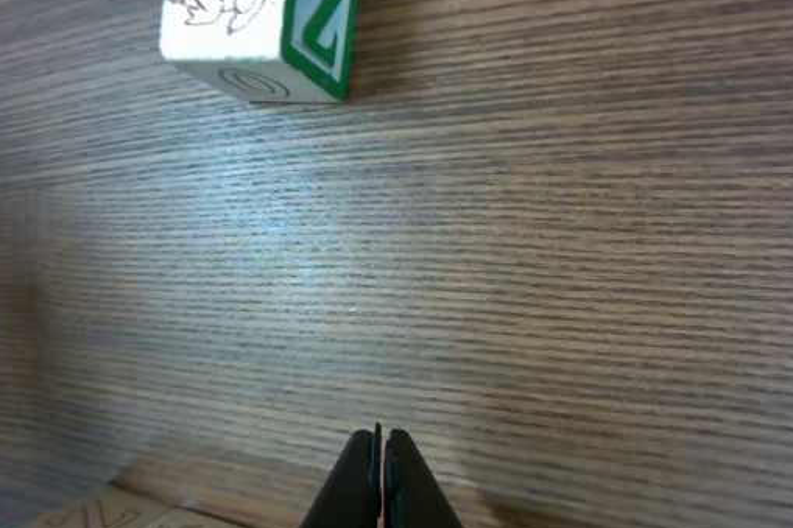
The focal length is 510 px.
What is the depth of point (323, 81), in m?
0.113
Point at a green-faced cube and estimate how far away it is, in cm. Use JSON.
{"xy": [259, 41], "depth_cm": 9.7}
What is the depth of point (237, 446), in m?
0.137
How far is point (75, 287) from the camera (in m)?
0.158
